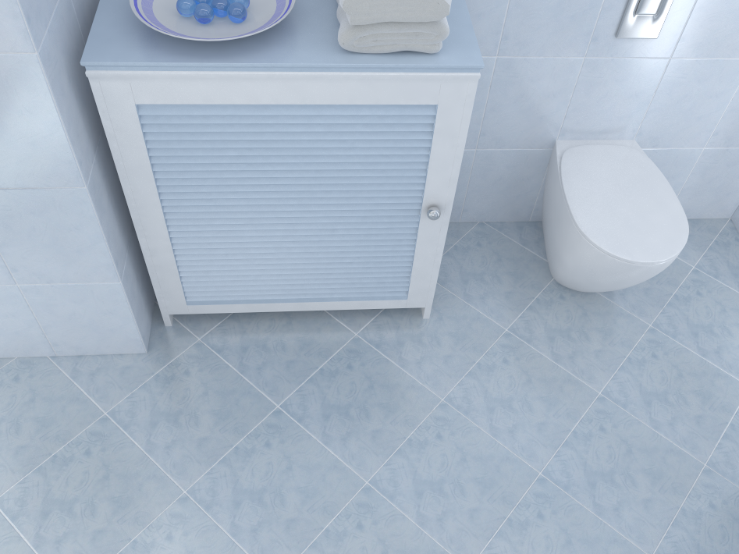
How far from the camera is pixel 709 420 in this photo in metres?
1.99

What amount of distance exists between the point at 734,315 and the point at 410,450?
3.90 feet

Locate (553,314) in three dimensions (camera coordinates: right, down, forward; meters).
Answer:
(0.59, 0.12, 2.20)

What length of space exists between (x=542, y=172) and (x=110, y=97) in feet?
4.54

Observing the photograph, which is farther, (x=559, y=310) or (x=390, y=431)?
(x=559, y=310)

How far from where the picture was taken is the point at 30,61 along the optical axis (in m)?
1.27

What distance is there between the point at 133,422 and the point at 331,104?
3.39ft

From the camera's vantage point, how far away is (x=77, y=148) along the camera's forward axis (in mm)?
1465

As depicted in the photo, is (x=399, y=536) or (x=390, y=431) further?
(x=390, y=431)

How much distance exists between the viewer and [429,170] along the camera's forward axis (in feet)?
5.51

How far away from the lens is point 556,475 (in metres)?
1.86

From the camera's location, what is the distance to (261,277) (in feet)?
6.42

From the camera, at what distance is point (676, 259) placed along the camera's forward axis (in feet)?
7.82

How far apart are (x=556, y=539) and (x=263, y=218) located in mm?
1111

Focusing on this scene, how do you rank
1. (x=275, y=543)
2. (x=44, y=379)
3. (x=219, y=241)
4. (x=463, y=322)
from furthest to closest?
1. (x=463, y=322)
2. (x=44, y=379)
3. (x=219, y=241)
4. (x=275, y=543)

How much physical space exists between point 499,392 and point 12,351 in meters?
1.40

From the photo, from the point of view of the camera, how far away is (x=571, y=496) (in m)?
1.83

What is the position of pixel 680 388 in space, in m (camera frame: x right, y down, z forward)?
(0.93, 0.33, 2.06)

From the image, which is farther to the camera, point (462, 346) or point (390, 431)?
point (462, 346)

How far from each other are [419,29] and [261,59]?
33 cm

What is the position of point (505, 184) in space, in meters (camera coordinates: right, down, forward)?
(0.45, -0.31, 2.31)

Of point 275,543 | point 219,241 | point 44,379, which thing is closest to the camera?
point 275,543

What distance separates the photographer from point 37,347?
1.97 m
